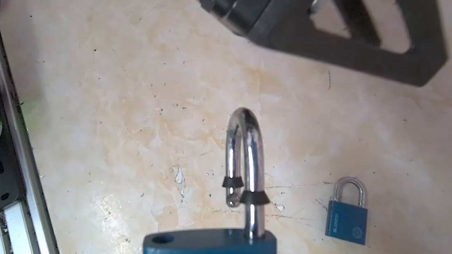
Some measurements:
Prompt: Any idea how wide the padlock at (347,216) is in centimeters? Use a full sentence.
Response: For the padlock at (347,216), the width is 3.9 centimetres.

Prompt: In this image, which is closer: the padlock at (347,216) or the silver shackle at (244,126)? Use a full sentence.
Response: Of the two, the padlock at (347,216) and the silver shackle at (244,126), the one nearest the camera is the silver shackle.

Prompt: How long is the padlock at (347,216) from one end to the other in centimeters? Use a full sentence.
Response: The span of the padlock at (347,216) along its longest direction is 6.3 centimetres.

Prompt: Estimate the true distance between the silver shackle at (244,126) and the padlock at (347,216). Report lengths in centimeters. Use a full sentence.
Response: Measured in 3D, the distance from the silver shackle at (244,126) to the padlock at (347,216) is 24.1 centimetres.

